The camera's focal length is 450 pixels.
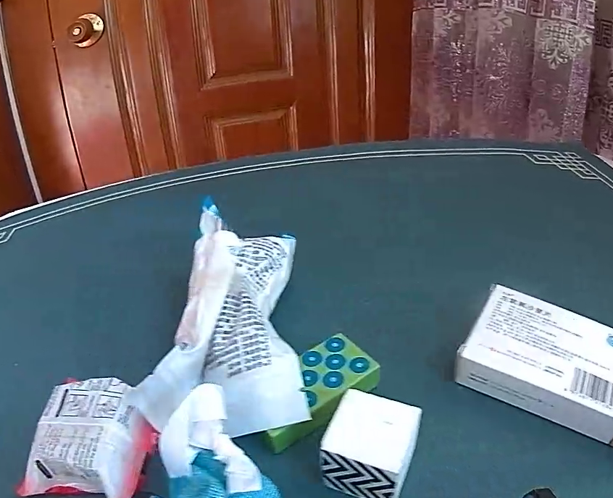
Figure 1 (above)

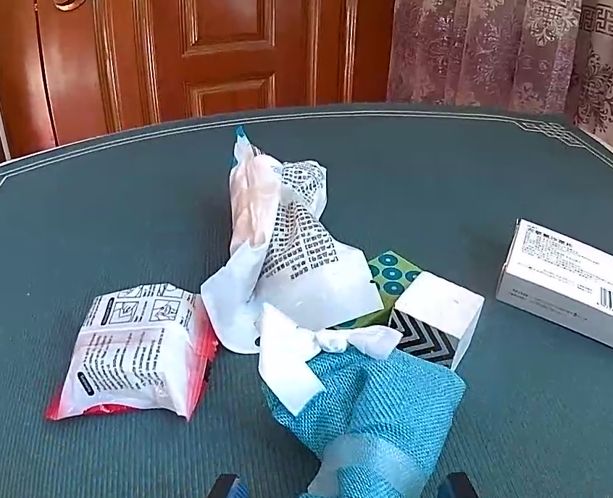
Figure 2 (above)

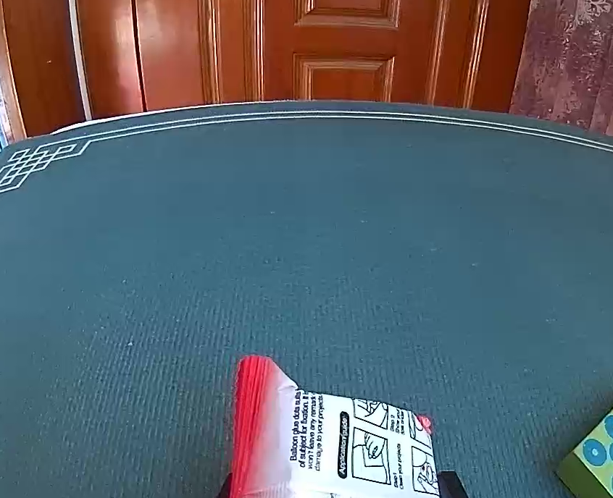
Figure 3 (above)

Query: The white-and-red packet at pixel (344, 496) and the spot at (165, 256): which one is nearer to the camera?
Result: Of the spot at (165, 256) and the white-and-red packet at pixel (344, 496), the one nearer the lens is the white-and-red packet at pixel (344, 496).
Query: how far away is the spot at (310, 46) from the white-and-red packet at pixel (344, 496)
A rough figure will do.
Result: The vector from the white-and-red packet at pixel (344, 496) to the spot at (310, 46) has a length of 83 cm.
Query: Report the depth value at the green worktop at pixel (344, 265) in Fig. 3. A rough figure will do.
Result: From the look of it, the green worktop at pixel (344, 265) in Fig. 3 is 20 cm from the camera.
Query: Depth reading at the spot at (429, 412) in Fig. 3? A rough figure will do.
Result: The spot at (429, 412) in Fig. 3 appears at a camera distance of 14 cm.
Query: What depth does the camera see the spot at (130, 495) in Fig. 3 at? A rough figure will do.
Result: In camera coordinates, the spot at (130, 495) in Fig. 3 has a depth of 12 cm.
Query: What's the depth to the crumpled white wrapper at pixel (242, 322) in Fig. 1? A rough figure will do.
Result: The crumpled white wrapper at pixel (242, 322) in Fig. 1 sits 19 cm from the camera.
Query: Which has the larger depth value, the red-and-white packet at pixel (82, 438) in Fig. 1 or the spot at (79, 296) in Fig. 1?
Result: Between the red-and-white packet at pixel (82, 438) in Fig. 1 and the spot at (79, 296) in Fig. 1, the more distant from the lens is the spot at (79, 296) in Fig. 1.
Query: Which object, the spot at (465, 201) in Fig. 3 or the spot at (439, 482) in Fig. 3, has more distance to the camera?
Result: Looking at the spot at (465, 201) in Fig. 3 and the spot at (439, 482) in Fig. 3, the one further back is the spot at (465, 201) in Fig. 3.
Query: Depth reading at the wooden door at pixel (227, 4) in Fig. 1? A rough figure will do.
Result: From the look of it, the wooden door at pixel (227, 4) in Fig. 1 is 80 cm from the camera.
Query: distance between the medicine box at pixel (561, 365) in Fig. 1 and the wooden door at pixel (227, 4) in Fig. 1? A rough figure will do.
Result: A straight line from the medicine box at pixel (561, 365) in Fig. 1 to the wooden door at pixel (227, 4) in Fig. 1 would be 88 cm long.
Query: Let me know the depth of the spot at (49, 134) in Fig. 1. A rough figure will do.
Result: Measured from the camera, the spot at (49, 134) in Fig. 1 is 86 cm away.
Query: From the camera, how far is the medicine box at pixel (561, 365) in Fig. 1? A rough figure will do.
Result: From the lens, the medicine box at pixel (561, 365) in Fig. 1 is about 18 cm away.
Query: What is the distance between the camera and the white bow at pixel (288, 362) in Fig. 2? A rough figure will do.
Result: The distance from the camera to the white bow at pixel (288, 362) in Fig. 2 comes out to 13 cm.
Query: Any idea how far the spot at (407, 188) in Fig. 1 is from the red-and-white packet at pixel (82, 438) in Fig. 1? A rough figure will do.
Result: The distance from the spot at (407, 188) in Fig. 1 to the red-and-white packet at pixel (82, 438) in Fig. 1 is 31 cm.
